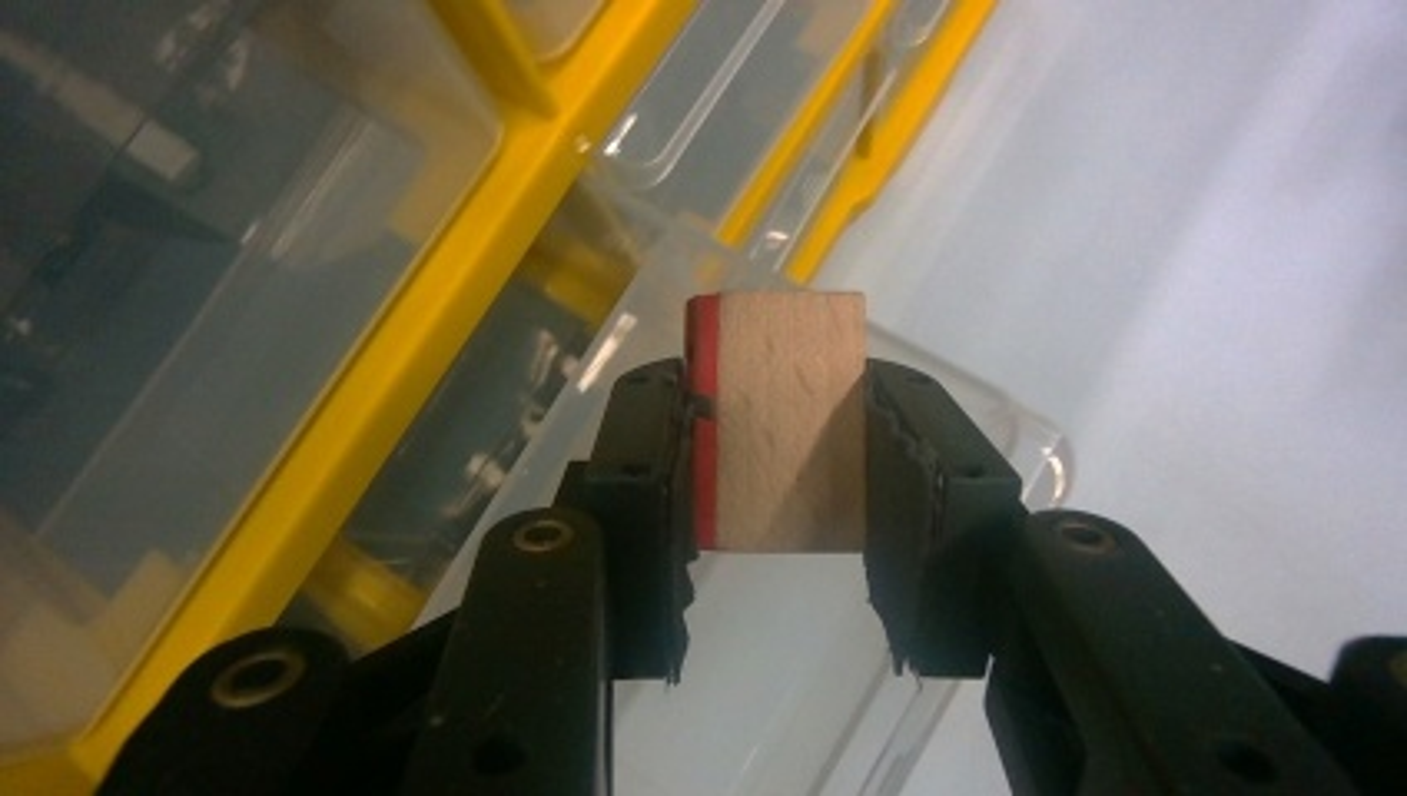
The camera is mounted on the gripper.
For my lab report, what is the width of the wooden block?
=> 1.9 cm
